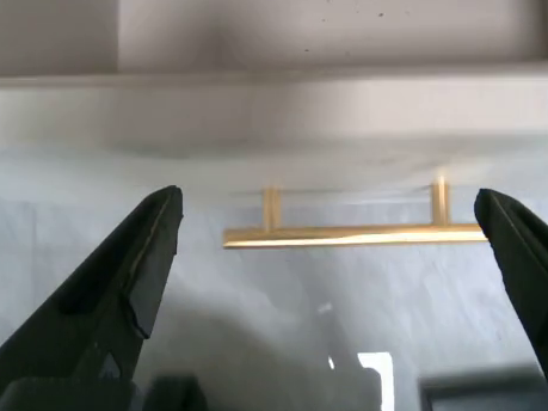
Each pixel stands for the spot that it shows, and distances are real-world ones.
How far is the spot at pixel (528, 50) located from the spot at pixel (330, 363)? 563 millimetres.
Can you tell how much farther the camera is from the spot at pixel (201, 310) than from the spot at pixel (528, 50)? 401 millimetres.
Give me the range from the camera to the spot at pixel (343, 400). 675 millimetres.
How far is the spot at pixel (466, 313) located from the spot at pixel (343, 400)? 265 millimetres.
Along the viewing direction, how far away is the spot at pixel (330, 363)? 677 millimetres.
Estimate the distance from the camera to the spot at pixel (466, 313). 656 millimetres.
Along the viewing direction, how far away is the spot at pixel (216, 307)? 698 millimetres.
